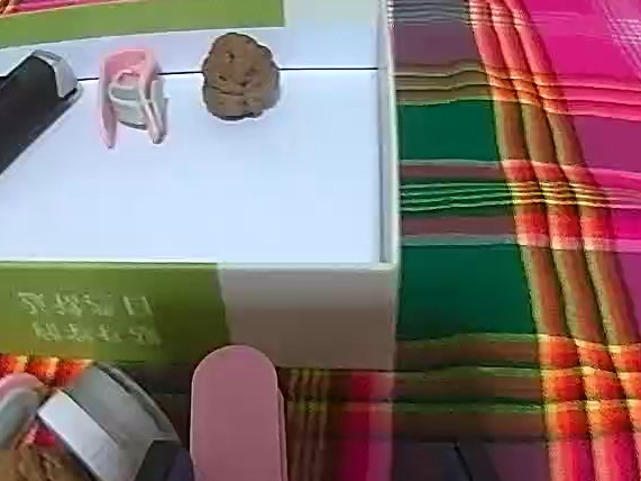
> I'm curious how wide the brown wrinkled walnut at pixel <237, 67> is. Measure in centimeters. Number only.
2.6
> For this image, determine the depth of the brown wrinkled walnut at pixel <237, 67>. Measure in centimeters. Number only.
22.5
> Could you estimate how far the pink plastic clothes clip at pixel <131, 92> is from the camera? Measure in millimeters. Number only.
234
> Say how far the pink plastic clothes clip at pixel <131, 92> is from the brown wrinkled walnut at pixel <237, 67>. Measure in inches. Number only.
1.6
